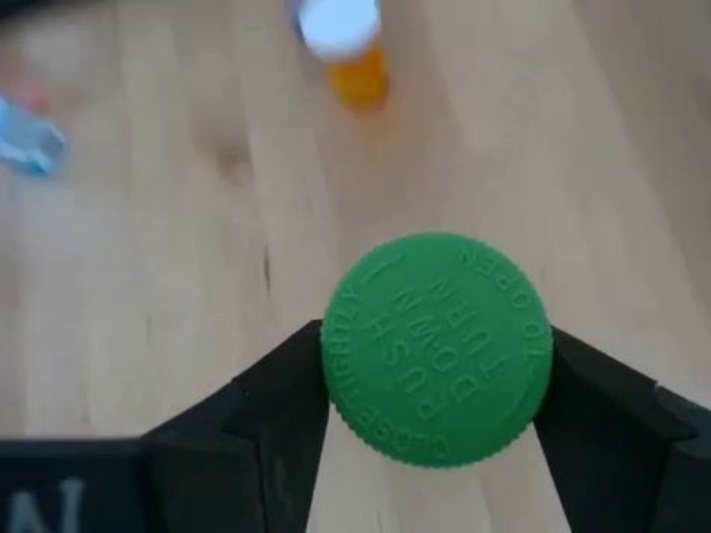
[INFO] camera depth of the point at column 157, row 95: 36.7 centimeters
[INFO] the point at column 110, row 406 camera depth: 31.3 centimeters
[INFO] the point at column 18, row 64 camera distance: 41.0 centimeters
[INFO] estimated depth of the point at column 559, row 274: 26.5 centimeters
